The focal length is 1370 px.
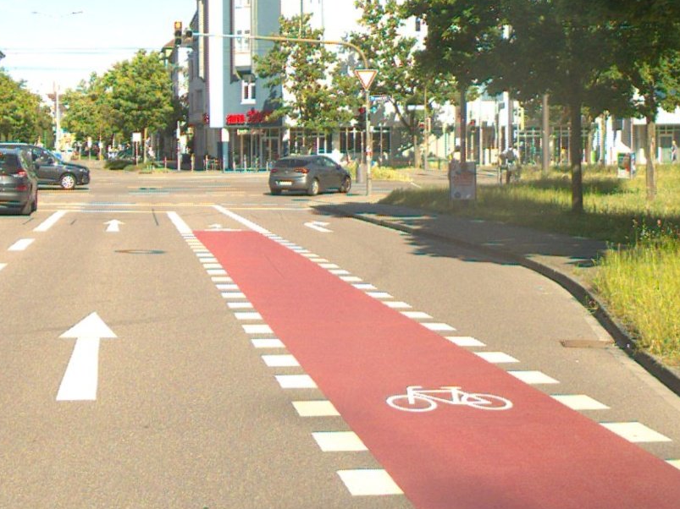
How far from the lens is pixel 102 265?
66.0 feet

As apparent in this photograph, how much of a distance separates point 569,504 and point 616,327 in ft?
21.7

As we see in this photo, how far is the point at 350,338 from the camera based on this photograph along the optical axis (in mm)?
12225

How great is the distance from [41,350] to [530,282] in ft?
27.5

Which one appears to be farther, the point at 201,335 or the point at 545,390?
the point at 201,335

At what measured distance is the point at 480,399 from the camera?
360 inches

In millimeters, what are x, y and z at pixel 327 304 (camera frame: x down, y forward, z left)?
(526, 15109, 138)

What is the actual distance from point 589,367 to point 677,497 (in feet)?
13.4

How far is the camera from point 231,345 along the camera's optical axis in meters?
11.9

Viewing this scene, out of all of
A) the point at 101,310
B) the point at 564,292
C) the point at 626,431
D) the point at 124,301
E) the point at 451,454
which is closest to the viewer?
the point at 451,454

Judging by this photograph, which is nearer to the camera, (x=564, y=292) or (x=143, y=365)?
(x=143, y=365)

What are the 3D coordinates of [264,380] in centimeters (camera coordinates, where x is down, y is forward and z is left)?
(86, 987, 54)

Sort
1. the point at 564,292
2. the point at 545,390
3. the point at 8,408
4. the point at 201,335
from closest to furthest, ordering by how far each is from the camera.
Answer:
the point at 8,408 → the point at 545,390 → the point at 201,335 → the point at 564,292

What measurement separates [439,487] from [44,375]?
4.08 meters

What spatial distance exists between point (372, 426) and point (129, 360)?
10.6 feet

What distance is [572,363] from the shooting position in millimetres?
10775

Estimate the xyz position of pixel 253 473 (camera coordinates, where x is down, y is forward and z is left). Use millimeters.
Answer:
(1070, 7093, 443)

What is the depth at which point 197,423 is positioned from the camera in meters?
8.27

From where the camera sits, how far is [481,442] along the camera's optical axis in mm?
7780

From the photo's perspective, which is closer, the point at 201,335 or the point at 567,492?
the point at 567,492

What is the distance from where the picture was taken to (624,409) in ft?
29.0

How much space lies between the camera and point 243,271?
19.0m

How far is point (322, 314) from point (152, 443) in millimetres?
6503
